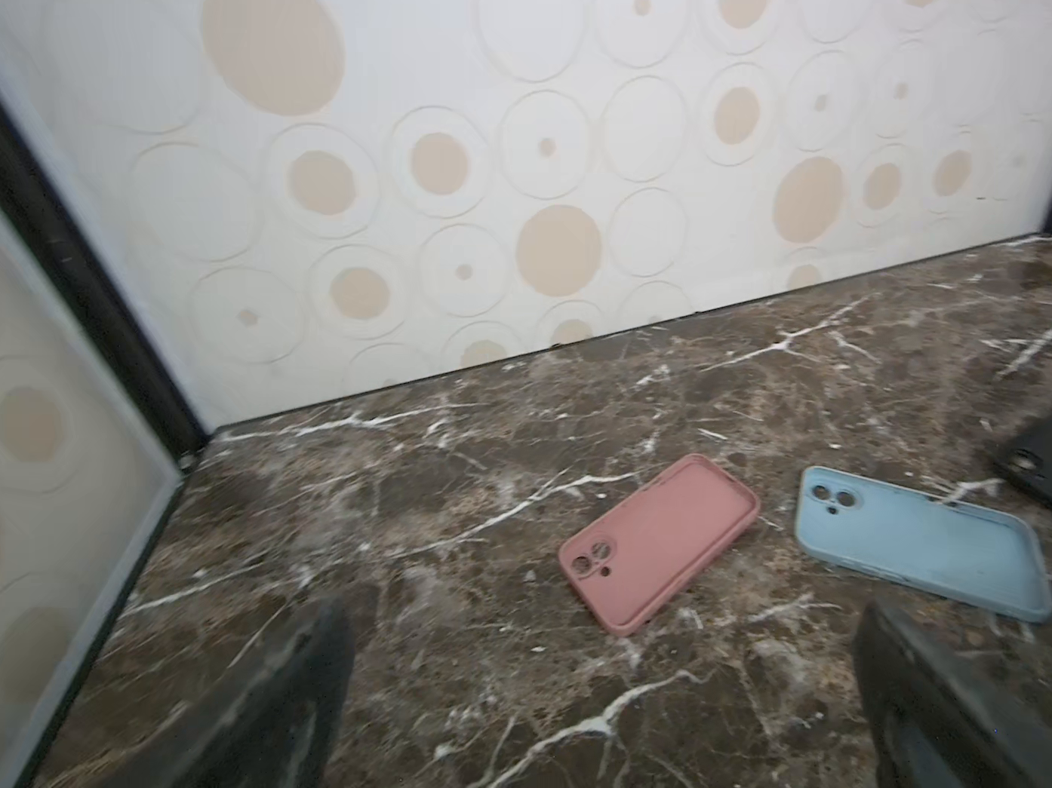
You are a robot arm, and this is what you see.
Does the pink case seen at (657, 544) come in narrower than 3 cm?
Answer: No
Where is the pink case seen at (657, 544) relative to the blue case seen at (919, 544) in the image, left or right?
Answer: Left
